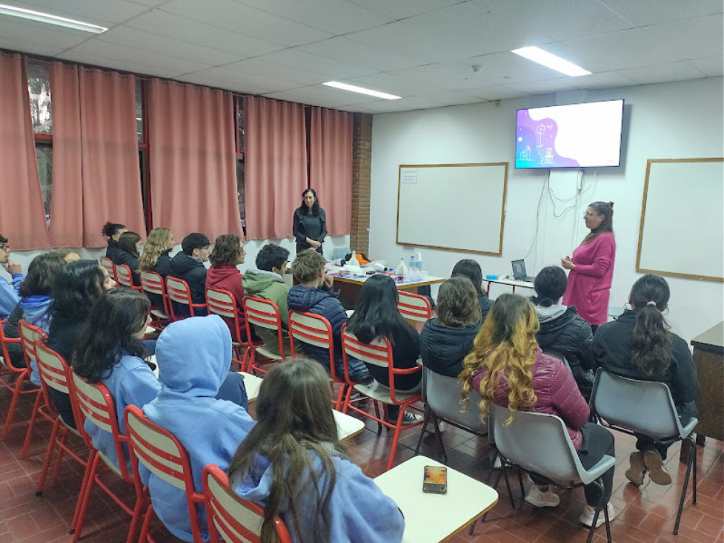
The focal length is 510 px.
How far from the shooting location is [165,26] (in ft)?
12.3

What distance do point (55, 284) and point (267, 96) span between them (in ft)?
15.9

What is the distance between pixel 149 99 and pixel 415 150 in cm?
353

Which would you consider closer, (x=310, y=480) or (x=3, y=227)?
(x=310, y=480)

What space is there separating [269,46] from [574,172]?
3602mm

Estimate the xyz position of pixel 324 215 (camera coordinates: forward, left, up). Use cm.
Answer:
(649, 49, 72)

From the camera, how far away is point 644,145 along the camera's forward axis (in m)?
5.25

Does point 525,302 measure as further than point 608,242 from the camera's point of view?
No

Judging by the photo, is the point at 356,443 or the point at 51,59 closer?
the point at 356,443

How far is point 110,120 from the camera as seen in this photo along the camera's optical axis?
5309 mm

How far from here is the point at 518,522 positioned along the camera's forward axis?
7.65ft

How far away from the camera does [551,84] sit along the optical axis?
5391 millimetres

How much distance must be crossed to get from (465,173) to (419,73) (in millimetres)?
2001

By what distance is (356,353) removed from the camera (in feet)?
8.78

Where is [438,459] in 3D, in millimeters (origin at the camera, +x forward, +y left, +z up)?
(2873, -434, -1068)

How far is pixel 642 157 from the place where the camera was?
5277 millimetres

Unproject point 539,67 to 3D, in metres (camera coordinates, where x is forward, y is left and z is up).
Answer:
(4.66, -1.64, 1.88)

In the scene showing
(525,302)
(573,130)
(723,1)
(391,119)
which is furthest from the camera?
(391,119)

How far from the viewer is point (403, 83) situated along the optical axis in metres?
5.50

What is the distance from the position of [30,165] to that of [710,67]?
6.32 meters

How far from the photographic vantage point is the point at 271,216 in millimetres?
6918

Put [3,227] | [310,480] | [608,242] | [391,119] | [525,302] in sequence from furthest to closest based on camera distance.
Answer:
[391,119]
[3,227]
[608,242]
[525,302]
[310,480]

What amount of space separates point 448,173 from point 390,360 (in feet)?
15.8
